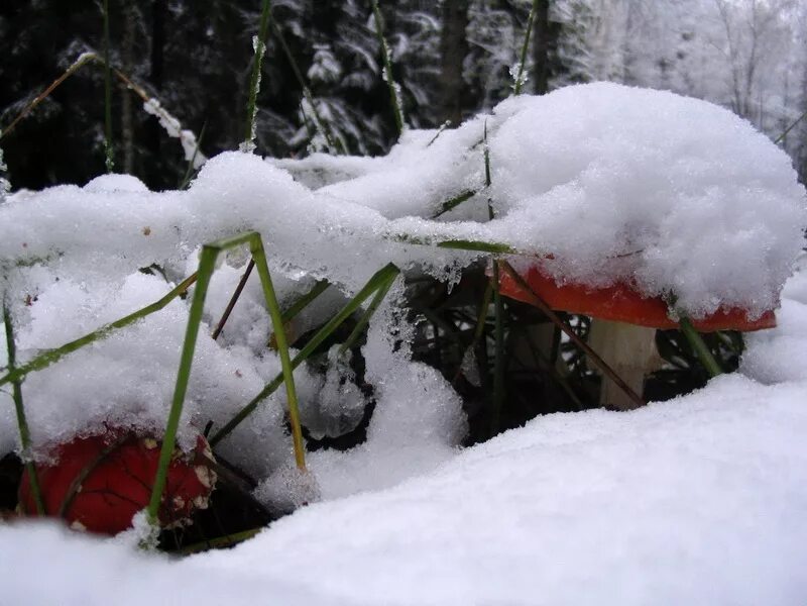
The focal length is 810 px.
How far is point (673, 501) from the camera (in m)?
0.207
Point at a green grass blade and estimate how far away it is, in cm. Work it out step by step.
Location: (496, 321)
Opposite edges: (484, 130), (496, 430)
Size in the image = √((496 - 484)² + (430 - 130)²) = 300 px
Real size ≈ 12.7 cm
Distance from the camera = focal length · real size / size in the image = 810 · 12.7 / 300 = 34.3 cm
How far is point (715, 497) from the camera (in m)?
0.208
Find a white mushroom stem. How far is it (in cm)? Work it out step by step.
Location: (623, 359)
Opposite edges: (621, 322), (627, 409)
Size in the image = √((627 - 621)² + (409 - 322)²) = 87 px
Real size ≈ 4.1 cm
Distance from the camera = focal length · real size / size in the image = 810 · 4.1 / 87 = 38.2 cm
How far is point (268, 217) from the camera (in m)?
0.277
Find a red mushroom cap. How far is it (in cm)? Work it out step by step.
Location: (620, 304)
Opposite edges: (499, 284), (772, 326)
Size in the image = √((772 - 499)² + (326 - 284)²) = 276 px
Real size ≈ 10.9 cm
Distance from the camera = focal length · real size / size in the image = 810 · 10.9 / 276 = 32.0 cm
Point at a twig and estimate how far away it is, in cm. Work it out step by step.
Location: (570, 333)
Opposite edges: (499, 262), (643, 405)
Size in the image = √((643 - 499)² + (405 - 262)²) = 203 px
Real size ≈ 8.1 cm
Distance from the camera = focal length · real size / size in the image = 810 · 8.1 / 203 = 32.3 cm
